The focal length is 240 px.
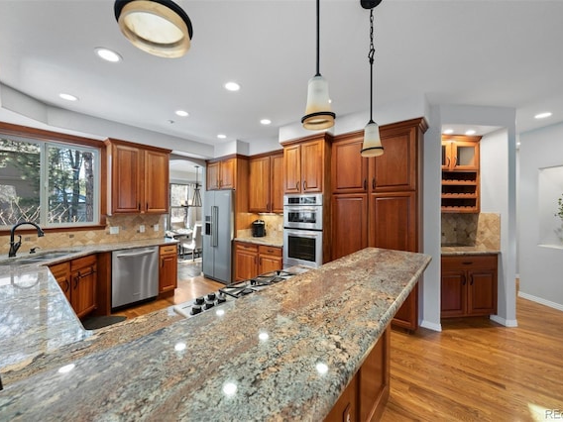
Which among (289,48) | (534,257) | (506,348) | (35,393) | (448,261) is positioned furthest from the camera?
(534,257)

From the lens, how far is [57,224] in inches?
137

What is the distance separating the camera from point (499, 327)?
2.90 metres

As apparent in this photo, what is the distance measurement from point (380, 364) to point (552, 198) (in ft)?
13.9

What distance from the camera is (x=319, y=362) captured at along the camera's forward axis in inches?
23.1

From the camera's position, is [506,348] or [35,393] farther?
[506,348]

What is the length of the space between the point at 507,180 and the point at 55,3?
15.2 feet

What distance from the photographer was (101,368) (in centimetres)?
57

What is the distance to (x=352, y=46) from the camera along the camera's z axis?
75.0 inches

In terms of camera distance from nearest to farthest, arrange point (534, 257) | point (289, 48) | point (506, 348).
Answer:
point (289, 48) → point (506, 348) → point (534, 257)

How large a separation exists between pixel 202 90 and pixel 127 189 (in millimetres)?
2057

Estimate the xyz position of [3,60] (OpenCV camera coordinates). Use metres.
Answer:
(-2.35, -1.27, 2.16)

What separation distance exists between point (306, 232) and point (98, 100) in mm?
3013

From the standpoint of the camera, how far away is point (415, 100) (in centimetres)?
269

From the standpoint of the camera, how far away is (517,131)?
12.2 feet

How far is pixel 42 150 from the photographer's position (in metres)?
3.39

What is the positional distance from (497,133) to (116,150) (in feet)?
17.5

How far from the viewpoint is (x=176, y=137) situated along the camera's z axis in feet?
14.5

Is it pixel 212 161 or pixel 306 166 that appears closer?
pixel 306 166

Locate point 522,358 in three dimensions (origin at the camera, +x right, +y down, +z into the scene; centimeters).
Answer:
(236, 144, 227)

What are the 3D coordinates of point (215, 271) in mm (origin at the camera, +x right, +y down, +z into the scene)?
(-1268, 1187, 4799)

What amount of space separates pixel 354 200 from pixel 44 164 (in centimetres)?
418
